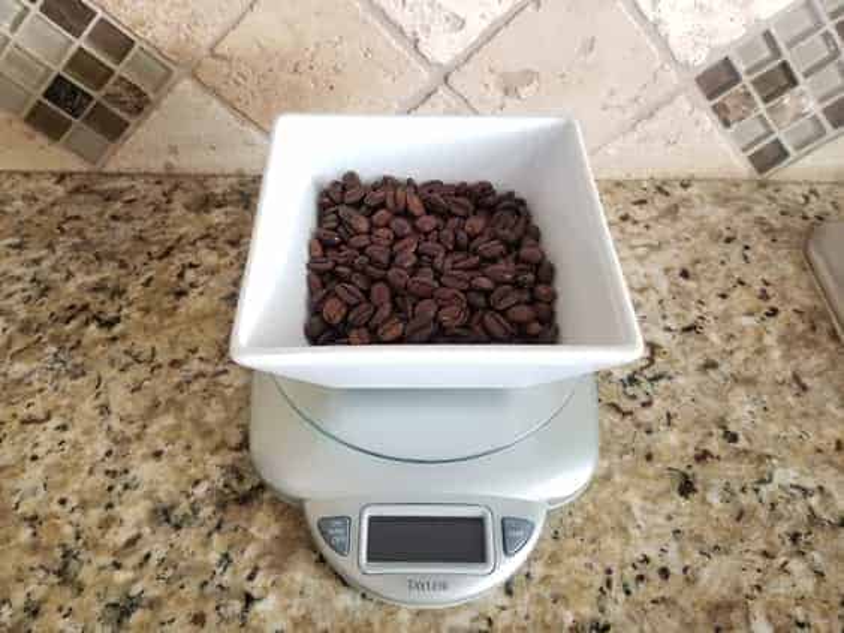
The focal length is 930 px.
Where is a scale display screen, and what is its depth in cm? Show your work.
Location: (425, 539)
Edge pixels: (367, 539), (485, 539)
Size in the image = 485 - 367 = 118 px
Real size: about 4.7 cm
Depth = focal length * real size / size in the image = 930 * 4.7 / 118 = 37.0 cm
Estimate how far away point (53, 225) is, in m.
0.510
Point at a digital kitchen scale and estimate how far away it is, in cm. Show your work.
Location: (424, 476)
Edge pixels: (256, 467), (588, 479)
Size in the image = sqrt((588 - 256)^2 + (479 - 467)^2) = 332 px
Real size: about 13.7 cm
Depth = focal length * real size / size in the image = 930 * 13.7 / 332 = 38.4 cm
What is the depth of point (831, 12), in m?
0.481
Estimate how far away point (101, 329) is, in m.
0.458
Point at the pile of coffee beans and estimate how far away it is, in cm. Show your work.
Location: (425, 265)
Edge pixels: (312, 256), (551, 277)
Size in the image = sqrt((551 - 312)^2 + (277 - 256)^2) = 240 px
Real size: about 10.4 cm
Depth = focal length * real size / size in the image = 930 * 10.4 / 240 = 40.3 cm
